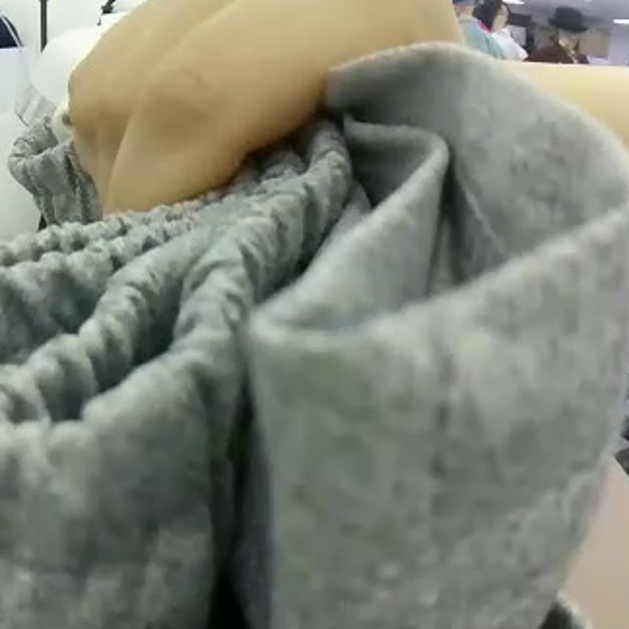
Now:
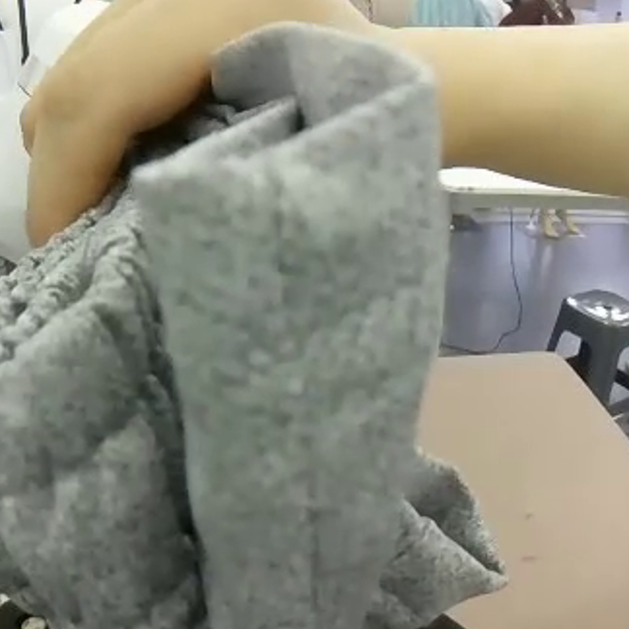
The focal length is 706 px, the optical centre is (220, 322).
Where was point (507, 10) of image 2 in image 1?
[523, 55]
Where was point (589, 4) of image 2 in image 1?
[601, 52]
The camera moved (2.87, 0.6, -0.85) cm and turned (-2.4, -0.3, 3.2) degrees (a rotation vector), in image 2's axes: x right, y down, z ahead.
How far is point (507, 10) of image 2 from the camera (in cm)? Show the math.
Same point in image 1: (523, 55)
Lens distortion: too large to triangulate
Depth ≈ 369.3 cm
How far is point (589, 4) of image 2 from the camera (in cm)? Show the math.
Same point in image 1: (601, 52)
Lens distortion: too large to triangulate
Depth ≈ 540.6 cm
